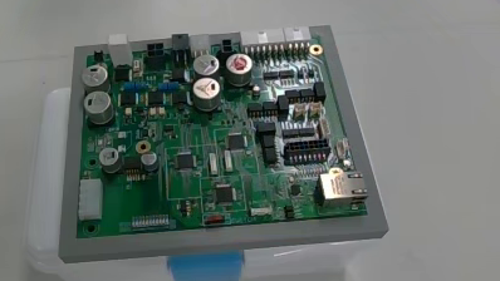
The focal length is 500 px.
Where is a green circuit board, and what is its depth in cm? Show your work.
Location: (255, 153)
Opposite edges: (82, 144), (341, 124)
Apparent size = √((341 − 82)² + (144 − 124)²) = 260 px
Real size ≈ 16.8 cm
Distance from the camera = focal length × real size ÷ apparent size = 500 × 16.8 ÷ 260 = 32.3 cm
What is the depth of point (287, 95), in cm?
32.9
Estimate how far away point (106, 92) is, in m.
0.338
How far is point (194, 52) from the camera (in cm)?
34.7
